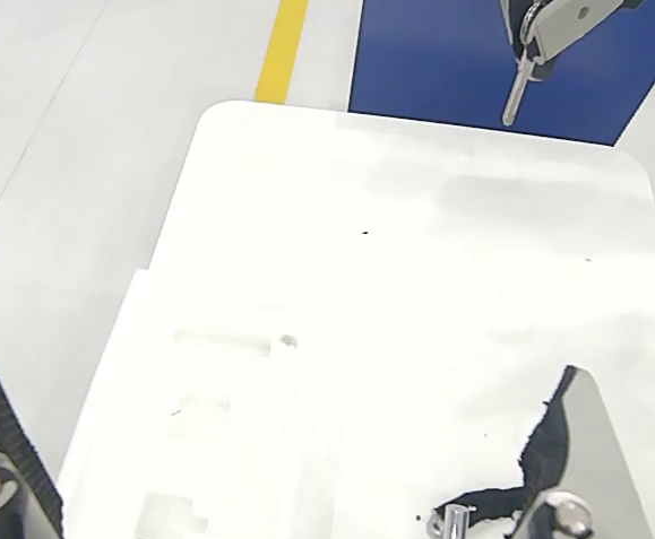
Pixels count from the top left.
Please tell me the depth of the spot at x=311, y=344 as seen from the camera. [m] Digits only. 0.513
What's the depth to the spot at x=76, y=444, in m? Digits only. 0.424
Find the distance between the spot at x=361, y=494 and the camera. [m] Digits only. 0.464
Looking at this photo, what's the depth of the spot at x=268, y=485, in m? Digits only. 0.425
Figure out whether the spot at x=586, y=427 or the spot at x=130, y=66 is nearer the camera. spot at x=586, y=427
